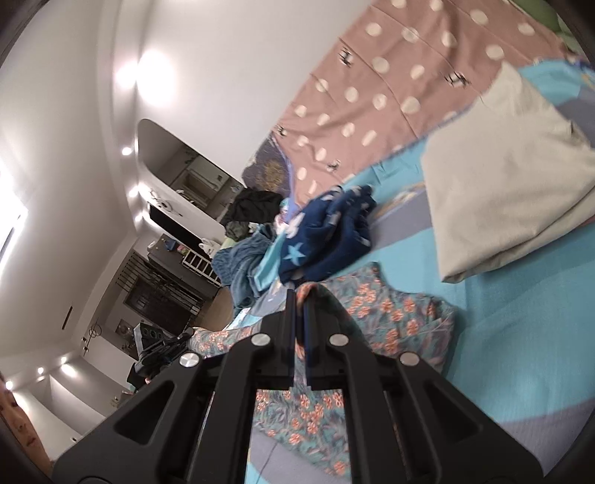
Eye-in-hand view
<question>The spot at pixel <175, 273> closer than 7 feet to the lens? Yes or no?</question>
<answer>No</answer>
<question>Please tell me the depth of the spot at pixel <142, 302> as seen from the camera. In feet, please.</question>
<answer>14 feet</answer>
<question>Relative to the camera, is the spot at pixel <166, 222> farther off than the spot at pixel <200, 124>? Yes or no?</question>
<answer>Yes</answer>
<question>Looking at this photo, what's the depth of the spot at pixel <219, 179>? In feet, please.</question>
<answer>13 feet</answer>
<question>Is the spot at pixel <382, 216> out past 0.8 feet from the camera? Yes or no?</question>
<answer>Yes</answer>
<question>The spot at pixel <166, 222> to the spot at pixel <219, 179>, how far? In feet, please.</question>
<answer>4 feet</answer>
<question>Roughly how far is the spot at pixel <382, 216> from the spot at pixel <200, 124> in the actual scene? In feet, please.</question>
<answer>6 feet</answer>
